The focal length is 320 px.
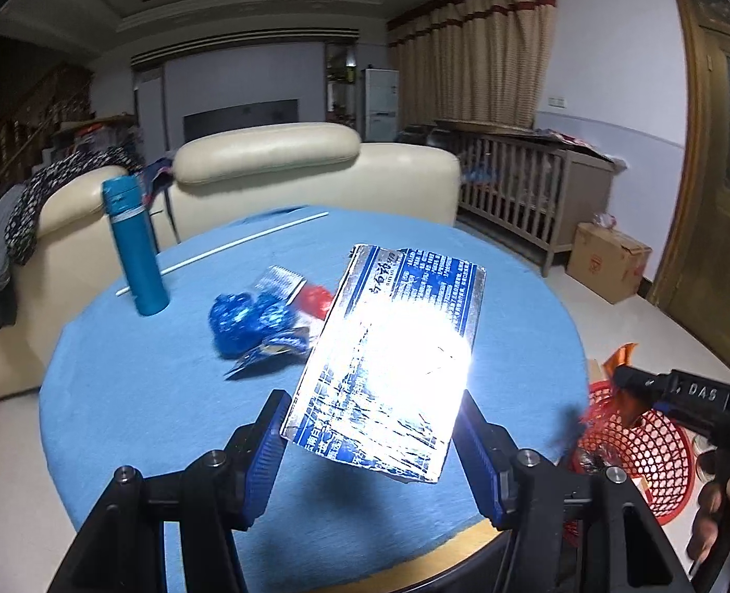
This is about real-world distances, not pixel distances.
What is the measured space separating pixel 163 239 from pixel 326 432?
884 mm

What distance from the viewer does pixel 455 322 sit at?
115mm

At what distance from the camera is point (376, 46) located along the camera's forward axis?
385.1cm

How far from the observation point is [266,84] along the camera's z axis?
366.1 centimetres

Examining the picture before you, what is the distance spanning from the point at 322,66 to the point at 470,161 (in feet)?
10.285

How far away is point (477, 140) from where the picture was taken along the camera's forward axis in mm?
2167

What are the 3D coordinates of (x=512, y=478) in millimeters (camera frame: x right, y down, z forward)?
(37, 46, 65)

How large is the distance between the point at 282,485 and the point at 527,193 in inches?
85.95

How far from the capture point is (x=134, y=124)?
9.645 feet

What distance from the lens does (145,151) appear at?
337.6 cm

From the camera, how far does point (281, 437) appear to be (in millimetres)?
92

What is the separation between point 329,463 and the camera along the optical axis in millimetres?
239

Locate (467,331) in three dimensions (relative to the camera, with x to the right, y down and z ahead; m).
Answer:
(0.038, 0.013, 0.113)

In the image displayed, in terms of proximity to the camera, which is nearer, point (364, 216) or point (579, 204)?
point (364, 216)

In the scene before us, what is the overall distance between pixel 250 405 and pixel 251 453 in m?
0.242

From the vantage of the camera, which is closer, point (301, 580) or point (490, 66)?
point (301, 580)

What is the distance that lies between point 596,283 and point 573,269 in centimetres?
20.6

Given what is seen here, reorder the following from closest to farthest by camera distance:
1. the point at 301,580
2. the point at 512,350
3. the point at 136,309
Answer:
the point at 301,580, the point at 512,350, the point at 136,309

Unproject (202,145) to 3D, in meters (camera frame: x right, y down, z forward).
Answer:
(-0.424, -0.402, 0.696)

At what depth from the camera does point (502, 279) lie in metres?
0.521

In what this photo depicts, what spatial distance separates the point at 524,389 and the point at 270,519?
0.280 metres

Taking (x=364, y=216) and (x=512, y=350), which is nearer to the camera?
(x=512, y=350)

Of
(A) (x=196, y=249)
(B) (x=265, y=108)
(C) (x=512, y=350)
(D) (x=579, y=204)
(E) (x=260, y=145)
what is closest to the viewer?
(C) (x=512, y=350)
